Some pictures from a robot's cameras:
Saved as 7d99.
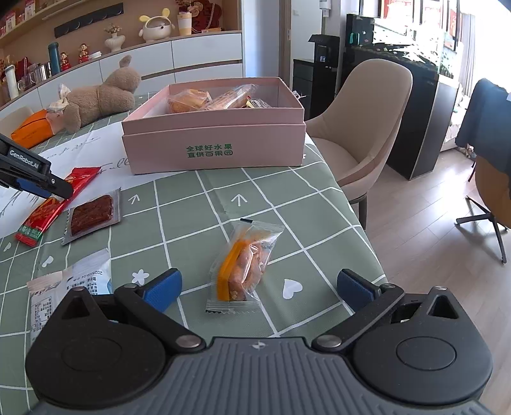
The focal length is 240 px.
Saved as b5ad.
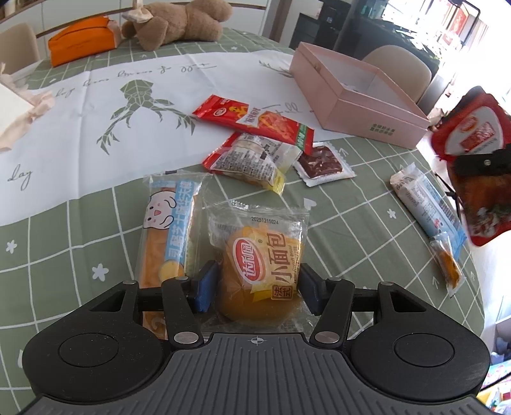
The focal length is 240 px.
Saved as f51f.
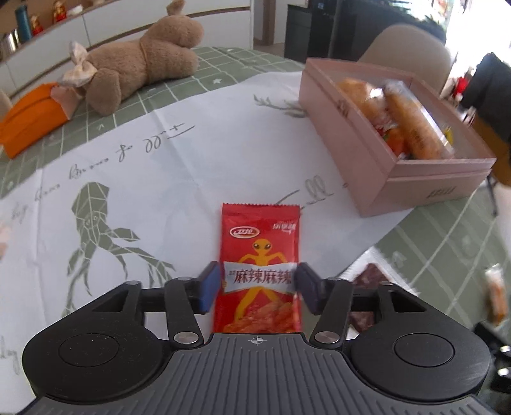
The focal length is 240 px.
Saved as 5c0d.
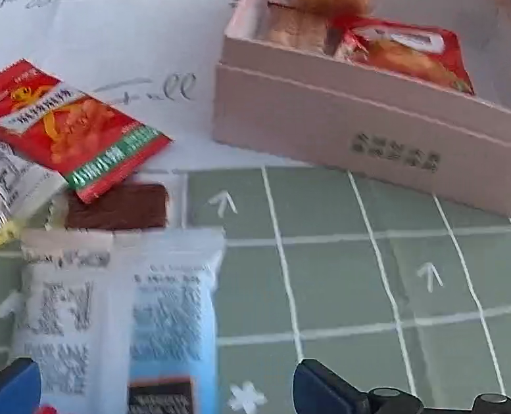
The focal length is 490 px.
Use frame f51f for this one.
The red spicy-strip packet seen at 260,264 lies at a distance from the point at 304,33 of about 218cm.
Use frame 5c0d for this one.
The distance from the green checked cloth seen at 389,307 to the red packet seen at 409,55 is 18cm.
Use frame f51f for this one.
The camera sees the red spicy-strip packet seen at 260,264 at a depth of 15cm.
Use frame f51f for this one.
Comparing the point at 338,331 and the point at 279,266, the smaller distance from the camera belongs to the point at 338,331.
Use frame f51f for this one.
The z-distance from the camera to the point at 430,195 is 19cm.
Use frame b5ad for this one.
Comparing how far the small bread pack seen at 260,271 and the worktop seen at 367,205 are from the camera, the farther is the worktop.
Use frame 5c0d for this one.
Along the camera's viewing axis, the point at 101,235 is 21cm out.
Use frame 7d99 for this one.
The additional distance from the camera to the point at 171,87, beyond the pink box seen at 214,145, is 11cm.
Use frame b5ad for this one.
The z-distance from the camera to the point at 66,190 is 17cm.
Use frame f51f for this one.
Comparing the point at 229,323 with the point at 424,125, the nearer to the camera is the point at 229,323.
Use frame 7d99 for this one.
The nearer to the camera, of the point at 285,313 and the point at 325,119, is the point at 285,313.
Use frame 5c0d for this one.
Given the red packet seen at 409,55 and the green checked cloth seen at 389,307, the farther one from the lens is the red packet.
